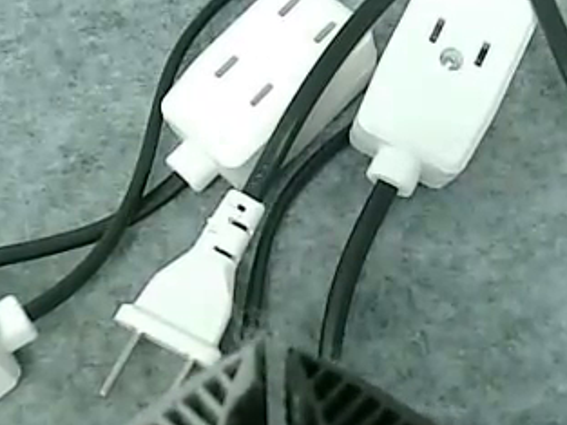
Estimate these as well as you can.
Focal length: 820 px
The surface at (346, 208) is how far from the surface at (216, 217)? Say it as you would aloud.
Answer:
Three centimetres.
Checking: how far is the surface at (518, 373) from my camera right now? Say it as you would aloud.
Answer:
Sixteen centimetres.
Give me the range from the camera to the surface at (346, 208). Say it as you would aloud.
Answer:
Eighteen centimetres.
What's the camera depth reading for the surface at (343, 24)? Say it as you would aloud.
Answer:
Eighteen centimetres.
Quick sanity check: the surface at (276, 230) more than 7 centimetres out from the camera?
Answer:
Yes.
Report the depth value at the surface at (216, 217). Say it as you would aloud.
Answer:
Seventeen centimetres.
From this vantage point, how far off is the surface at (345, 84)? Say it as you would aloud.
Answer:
Eighteen centimetres.
